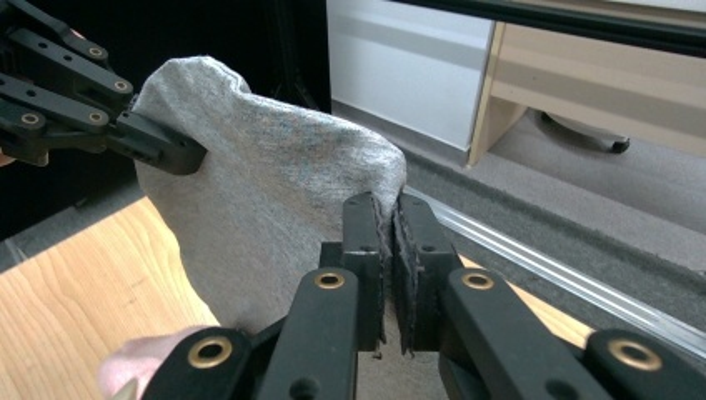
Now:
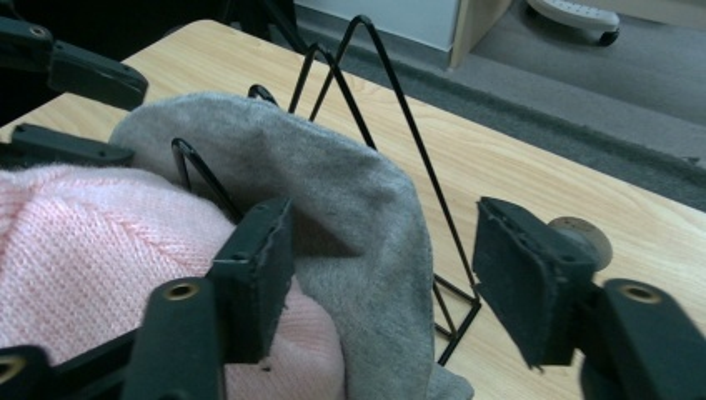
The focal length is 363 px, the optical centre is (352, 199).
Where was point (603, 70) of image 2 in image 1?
[615, 177]
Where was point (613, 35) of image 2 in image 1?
[624, 145]
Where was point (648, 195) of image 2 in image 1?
hidden
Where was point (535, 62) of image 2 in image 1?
[549, 164]
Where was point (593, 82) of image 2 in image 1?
[605, 187]
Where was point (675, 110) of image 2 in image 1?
[688, 222]
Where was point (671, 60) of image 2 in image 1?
[683, 172]
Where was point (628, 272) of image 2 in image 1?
out of view
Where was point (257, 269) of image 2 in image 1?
on the gripper
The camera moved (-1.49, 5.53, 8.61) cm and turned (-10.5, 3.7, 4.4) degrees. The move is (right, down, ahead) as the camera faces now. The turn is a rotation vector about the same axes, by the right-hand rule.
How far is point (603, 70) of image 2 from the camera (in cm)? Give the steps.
Match in image 1: (615, 177)
Lens distortion: small
With the camera's turn undone = (615, 177) rotated by (10.5, -3.7, -4.4) degrees = (584, 92)
Shift in y = 92 - 70 = 22 px
Pixels from centre = 92 - 199 = -107 px
Depth = (focal length * move down - pixels from centre * move ahead) / shift = (363 * 5.53 - (-107) * 8.61) / 22 = (2007.39 - (-921.27)) / 22 = 2928.66 / 22 = 133.1 cm
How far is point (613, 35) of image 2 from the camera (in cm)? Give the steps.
Match in image 1: (624, 145)
Lens distortion: small
With the camera's turn undone = (624, 145) rotated by (10.5, -3.7, -4.4) degrees = (594, 58)
Shift in y = 58 - 35 = 23 px
Pixels from centre = 58 - 199 = -141 px
Depth = (focal length * move down - pixels from centre * move ahead) / shift = (363 * 5.53 - (-141) * 8.61) / 23 = (2007.39 - (-1214.01)) / 23 = 3221.4 / 23 = 140.1 cm
